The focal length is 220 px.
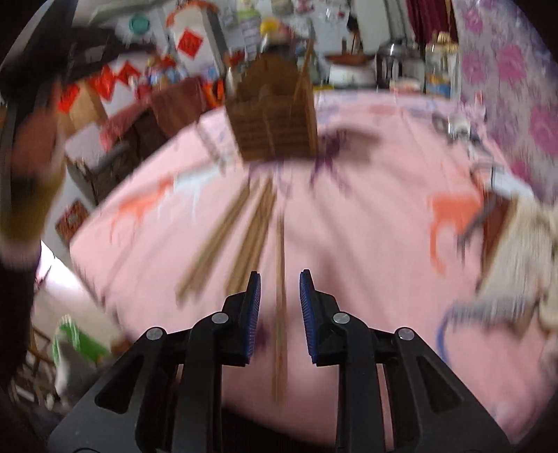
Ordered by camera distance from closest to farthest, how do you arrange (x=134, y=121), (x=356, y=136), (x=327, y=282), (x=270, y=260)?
(x=327, y=282) < (x=270, y=260) < (x=356, y=136) < (x=134, y=121)

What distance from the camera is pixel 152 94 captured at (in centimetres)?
131.0

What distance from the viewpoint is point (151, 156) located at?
2.194 metres

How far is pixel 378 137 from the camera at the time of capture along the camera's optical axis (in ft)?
1.214

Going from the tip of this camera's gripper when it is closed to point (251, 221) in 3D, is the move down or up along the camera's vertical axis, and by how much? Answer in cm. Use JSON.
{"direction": "up", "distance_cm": 3.8}

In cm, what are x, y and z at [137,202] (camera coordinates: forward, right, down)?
(40.9, -32.1, -4.7)

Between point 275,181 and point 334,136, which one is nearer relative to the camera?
point 275,181

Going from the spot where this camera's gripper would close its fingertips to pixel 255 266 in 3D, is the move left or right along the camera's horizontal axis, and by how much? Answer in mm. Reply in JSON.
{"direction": "left", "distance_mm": 27}

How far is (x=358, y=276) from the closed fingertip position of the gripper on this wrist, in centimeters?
9.8

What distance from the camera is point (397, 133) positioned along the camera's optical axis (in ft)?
1.222

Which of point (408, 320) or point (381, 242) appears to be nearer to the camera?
point (408, 320)

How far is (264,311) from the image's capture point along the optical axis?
0.189 m

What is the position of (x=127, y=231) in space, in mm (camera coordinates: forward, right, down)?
(339, -292, 17)

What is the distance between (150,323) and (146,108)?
184.2 centimetres

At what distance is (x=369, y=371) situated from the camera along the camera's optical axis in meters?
0.050

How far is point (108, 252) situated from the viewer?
1.008ft

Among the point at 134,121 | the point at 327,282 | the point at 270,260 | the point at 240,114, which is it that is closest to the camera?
the point at 327,282

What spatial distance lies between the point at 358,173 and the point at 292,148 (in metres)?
0.122

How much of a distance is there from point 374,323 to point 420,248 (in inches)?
3.86

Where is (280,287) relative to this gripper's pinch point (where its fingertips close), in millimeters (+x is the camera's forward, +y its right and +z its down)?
(75, 0, 27)

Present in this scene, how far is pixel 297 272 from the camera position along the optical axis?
21.2 centimetres

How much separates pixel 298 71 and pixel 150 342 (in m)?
0.390

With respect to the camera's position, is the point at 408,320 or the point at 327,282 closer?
the point at 408,320

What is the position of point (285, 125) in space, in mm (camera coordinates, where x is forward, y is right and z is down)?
(325, 11, -158)

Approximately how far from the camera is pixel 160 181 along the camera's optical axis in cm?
44.6

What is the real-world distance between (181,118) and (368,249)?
2.075m

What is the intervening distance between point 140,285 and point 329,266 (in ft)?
0.802
